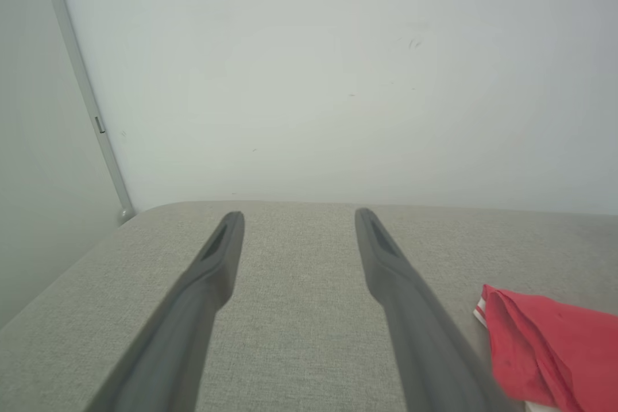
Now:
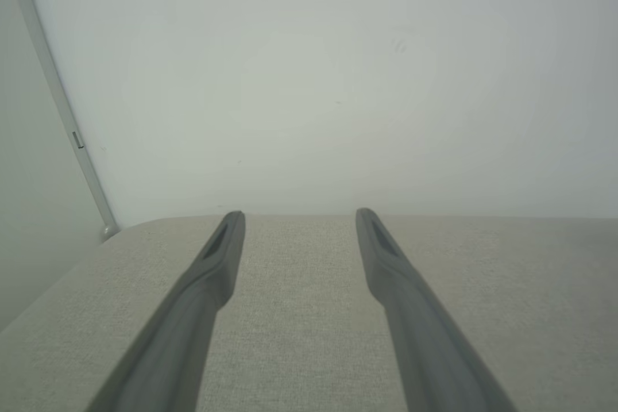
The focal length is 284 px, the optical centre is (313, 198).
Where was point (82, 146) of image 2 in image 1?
[104, 131]
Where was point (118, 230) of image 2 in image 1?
[134, 213]
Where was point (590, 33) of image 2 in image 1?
[601, 32]
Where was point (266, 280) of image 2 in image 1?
[283, 258]
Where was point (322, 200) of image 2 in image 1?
[332, 189]
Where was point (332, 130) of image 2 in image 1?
[345, 121]
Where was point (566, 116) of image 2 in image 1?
[574, 114]
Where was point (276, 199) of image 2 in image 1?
[288, 187]
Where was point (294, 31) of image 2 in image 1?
[311, 24]
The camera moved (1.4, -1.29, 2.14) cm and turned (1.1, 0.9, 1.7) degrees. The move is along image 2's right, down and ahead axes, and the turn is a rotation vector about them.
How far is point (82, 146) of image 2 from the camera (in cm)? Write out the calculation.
Same point in image 1: (104, 131)
Lens distortion: too large to triangulate
Depth by eye ≈ 60.4 cm
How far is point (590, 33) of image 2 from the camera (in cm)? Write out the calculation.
Same point in image 1: (601, 32)
Lens distortion: too large to triangulate
Depth by eye ≈ 46.4 cm
